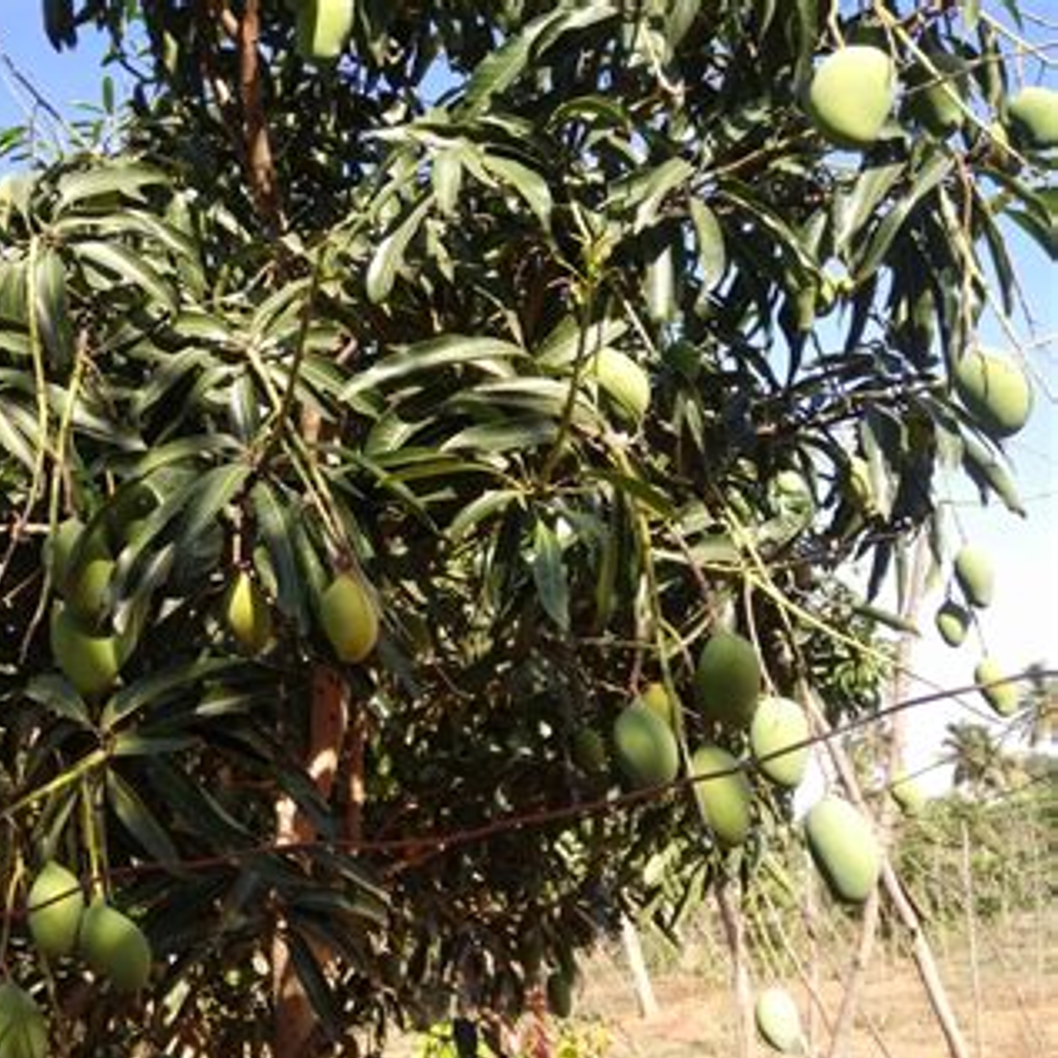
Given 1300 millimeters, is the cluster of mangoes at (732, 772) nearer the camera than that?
no

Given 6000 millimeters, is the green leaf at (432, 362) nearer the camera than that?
yes

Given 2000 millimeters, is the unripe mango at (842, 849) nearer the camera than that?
no

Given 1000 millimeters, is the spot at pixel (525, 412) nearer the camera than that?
no

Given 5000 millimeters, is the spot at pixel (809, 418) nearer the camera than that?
yes

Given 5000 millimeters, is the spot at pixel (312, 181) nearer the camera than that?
yes

